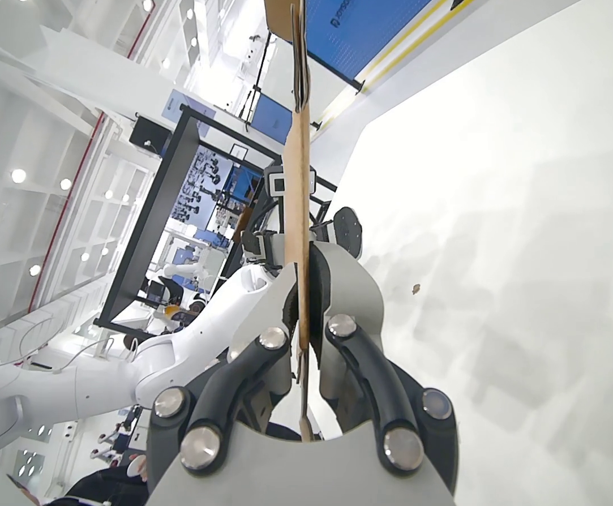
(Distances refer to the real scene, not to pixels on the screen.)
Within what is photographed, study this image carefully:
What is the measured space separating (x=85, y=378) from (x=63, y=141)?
17.519 feet

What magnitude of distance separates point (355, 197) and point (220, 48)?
5258 millimetres

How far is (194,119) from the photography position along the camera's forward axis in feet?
3.04

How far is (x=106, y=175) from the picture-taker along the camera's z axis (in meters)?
4.82

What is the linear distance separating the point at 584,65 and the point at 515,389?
0.29m

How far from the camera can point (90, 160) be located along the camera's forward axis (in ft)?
14.74

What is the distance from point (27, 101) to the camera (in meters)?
3.28

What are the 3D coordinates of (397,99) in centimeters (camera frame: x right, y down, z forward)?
(57.5, -96.1, 167.4)

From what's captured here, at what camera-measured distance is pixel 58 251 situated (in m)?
4.45

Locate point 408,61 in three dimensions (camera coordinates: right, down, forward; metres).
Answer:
(0.659, -1.229, 1.681)

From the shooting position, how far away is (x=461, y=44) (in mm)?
1242

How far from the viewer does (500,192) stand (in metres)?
0.26

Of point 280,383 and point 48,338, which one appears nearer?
point 280,383

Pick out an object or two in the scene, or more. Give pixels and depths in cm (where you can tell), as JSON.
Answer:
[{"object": "blue panel", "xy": [368, 12], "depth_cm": 163.2}, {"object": "thin strip", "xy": [294, 188]}]

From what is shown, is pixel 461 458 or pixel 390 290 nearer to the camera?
pixel 461 458

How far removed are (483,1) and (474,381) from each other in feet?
5.82

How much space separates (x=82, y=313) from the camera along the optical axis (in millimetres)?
4544

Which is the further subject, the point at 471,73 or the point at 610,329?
the point at 471,73
